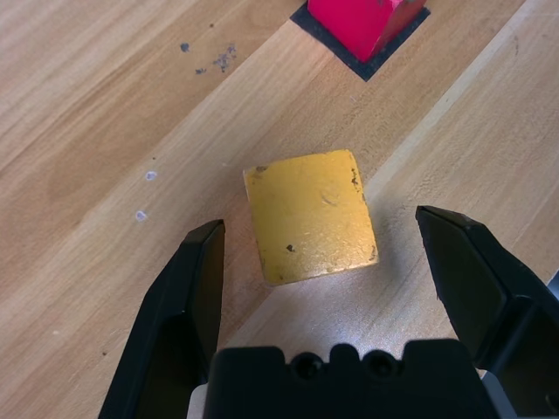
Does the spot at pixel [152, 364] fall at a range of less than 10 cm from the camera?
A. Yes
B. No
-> A
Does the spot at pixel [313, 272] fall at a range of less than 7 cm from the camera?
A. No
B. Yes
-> A
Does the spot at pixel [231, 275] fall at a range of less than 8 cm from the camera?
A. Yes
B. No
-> B
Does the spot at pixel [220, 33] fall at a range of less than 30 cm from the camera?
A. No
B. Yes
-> B
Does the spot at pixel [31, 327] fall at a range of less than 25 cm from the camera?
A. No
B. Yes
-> B
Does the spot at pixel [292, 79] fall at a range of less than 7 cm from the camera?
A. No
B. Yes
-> A
